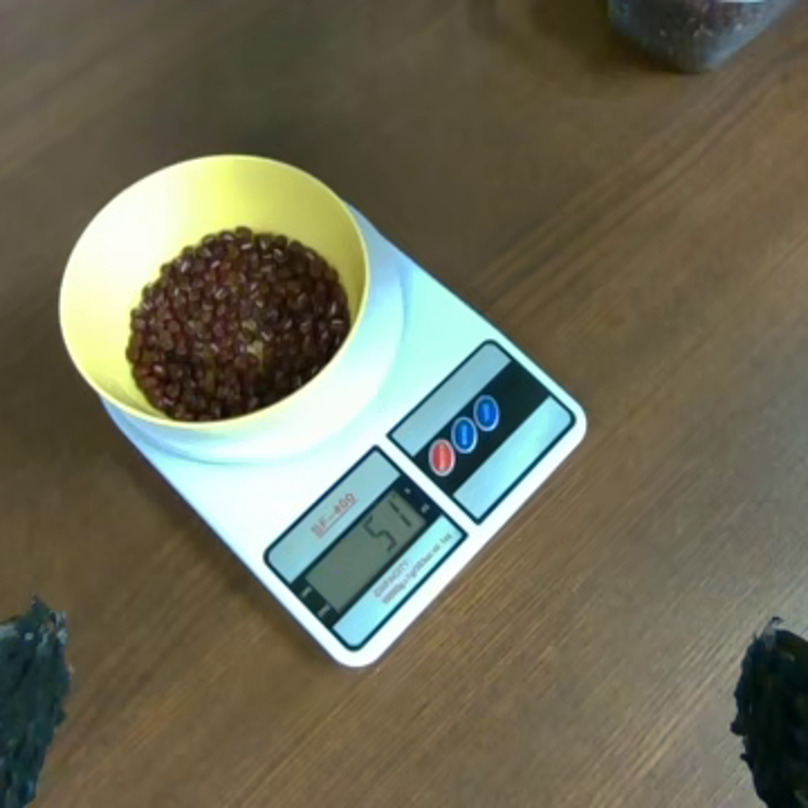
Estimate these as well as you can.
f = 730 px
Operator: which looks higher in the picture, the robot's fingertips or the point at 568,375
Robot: The point at 568,375.
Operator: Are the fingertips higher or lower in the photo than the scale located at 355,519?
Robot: Lower.
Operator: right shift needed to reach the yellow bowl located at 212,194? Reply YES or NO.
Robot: NO.
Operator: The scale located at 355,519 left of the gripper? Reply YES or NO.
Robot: YES.
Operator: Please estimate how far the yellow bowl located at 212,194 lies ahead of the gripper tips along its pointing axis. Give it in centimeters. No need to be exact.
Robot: ~25 centimeters.
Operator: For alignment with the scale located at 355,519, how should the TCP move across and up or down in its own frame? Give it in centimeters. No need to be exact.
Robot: 2 centimeters left, 11 centimeters down.
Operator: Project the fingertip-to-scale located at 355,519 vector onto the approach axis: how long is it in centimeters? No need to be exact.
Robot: ~18 centimeters.
